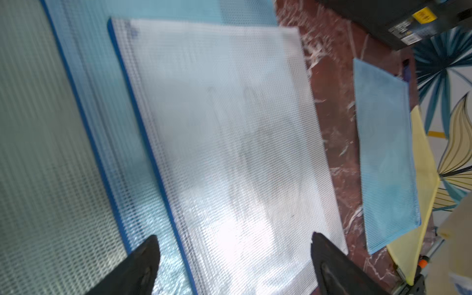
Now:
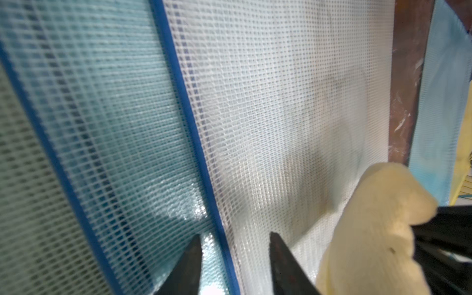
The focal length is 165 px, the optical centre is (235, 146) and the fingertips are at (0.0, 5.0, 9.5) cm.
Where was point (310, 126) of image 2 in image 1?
[248, 163]
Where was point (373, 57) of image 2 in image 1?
[298, 110]
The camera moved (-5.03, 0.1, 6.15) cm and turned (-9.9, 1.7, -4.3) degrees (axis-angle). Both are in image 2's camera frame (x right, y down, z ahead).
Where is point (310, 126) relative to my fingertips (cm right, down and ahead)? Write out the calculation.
In image 1: (248, 163)
Lens distortion: small
Without the rotation = (248, 163) rotated by (9.9, -1.7, 4.3) degrees = (243, 135)
Disparity in x = 243 − 310 = -67 px
Pixels from centre = 243 − 235 = 8 px
Depth = (focal length × move right − pixels from centre × move ahead) / disparity = (165 × (-5.03) − 8 × 6.15) / (-67) = (-829.95 − 49.2) / (-67) = -879.15 / (-67) = 13.1 cm
Right of the camera = (x − centre x) × depth / focal length = (310 − 235) × 13.1 / 165 = 6.0 cm
Down from the camera = (y − centre y) × depth / focal length = (126 − 146) × 13.1 / 165 = -1.6 cm
From the fingertips = (right, down, depth) − fingertips = (6.0, -1.6, 13.1) − (0.0, 5.0, 9.5) = (6.0, -6.6, 3.6) cm
If I closed now, would that point be between the fingertips? no
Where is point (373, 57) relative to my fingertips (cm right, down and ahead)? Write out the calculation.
In image 1: (298, 110)
Lens distortion: small
Without the rotation = (298, 110) rotated by (9.9, -1.7, 4.3) degrees = (299, 84)
Disparity in x = 299 − 373 = -74 px
Pixels from centre = 299 − 235 = 64 px
Depth = (focal length × move right − pixels from centre × move ahead) / disparity = (165 × (-5.03) − 64 × 6.15) / (-74) = (-829.95 − 393.6) / (-74) = -1223.55 / (-74) = 16.5 cm
Right of the camera ≈ 13.8 cm
Down from the camera ≈ -8.4 cm
From the fingertips = (right, down, depth) − fingertips = (13.8, -8.4, 16.5) − (0.0, 5.0, 9.5) = (13.8, -13.4, 7.0) cm
If I closed now, would that point be between the fingertips? no
